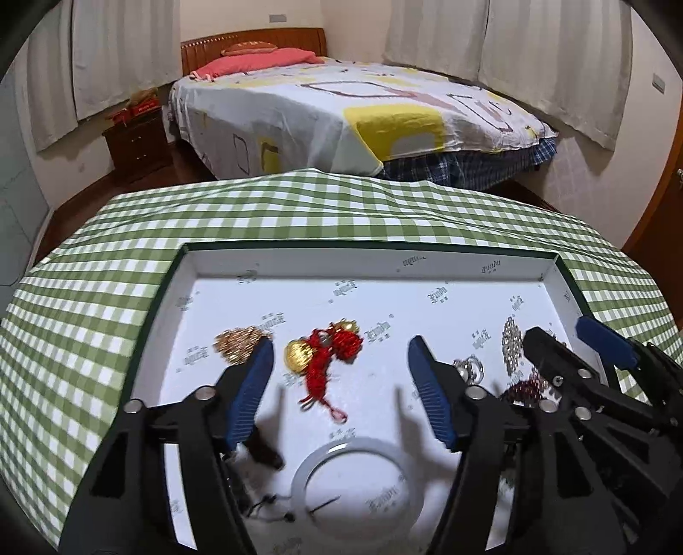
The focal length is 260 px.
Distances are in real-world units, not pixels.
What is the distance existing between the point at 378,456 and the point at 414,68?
2018mm

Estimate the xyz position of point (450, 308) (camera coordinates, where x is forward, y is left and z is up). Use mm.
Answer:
(186, -83, -25)

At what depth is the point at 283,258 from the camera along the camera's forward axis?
18.8 centimetres

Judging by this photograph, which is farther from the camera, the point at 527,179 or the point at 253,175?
the point at 527,179

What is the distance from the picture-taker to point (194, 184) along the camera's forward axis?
1.149 ft

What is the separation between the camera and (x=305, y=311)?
0.596ft

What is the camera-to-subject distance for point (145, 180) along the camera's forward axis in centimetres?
138.4

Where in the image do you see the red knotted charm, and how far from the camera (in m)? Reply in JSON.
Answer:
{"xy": [329, 359], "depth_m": 0.154}

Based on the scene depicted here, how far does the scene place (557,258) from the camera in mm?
186

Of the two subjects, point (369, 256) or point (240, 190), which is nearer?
point (369, 256)

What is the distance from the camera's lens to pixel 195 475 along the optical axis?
4.2 centimetres

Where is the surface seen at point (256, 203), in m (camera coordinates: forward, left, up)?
(0.267, 0.092, 0.077)

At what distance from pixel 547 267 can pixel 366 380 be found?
202mm

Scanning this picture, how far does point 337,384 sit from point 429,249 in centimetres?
11.5

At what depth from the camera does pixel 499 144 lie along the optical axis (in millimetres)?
591

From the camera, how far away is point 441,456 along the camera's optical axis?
0.117 m

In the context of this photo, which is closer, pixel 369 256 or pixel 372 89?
pixel 369 256

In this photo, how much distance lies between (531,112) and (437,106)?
3.715ft
